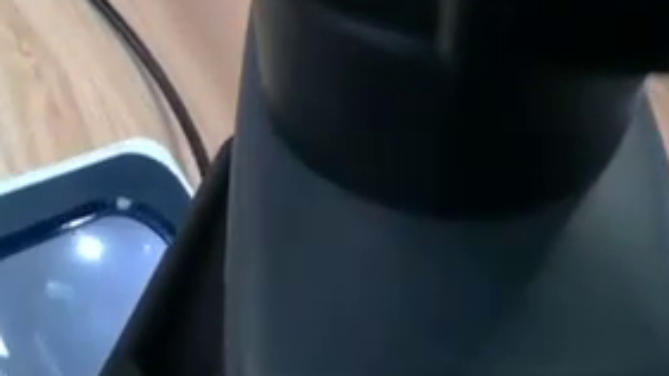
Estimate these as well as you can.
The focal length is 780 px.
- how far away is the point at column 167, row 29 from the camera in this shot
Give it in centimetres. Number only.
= 34.9
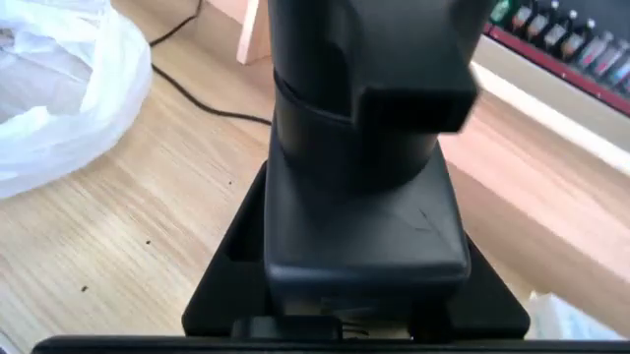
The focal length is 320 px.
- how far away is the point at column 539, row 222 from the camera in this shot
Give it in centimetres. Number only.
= 51.9
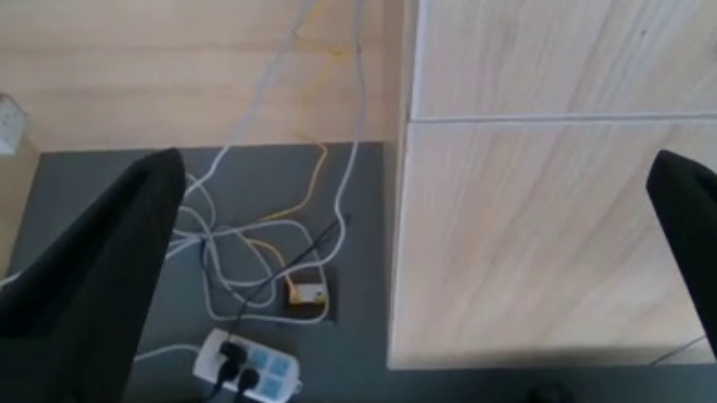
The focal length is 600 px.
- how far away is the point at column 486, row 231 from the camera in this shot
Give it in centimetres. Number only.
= 51.3
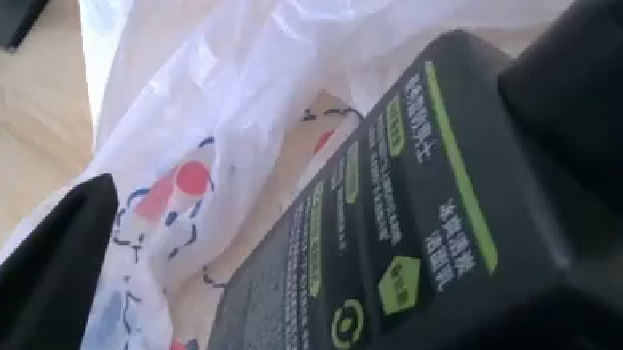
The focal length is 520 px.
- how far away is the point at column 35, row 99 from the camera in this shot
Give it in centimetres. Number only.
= 45.4
